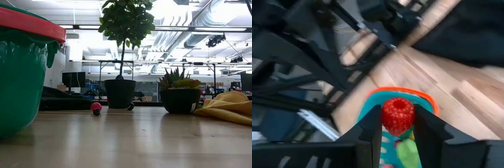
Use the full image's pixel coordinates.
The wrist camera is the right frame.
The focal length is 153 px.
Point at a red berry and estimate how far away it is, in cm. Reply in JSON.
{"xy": [397, 115], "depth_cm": 9.5}
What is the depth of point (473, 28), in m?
0.336
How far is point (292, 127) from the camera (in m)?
1.262
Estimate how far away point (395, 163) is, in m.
0.357
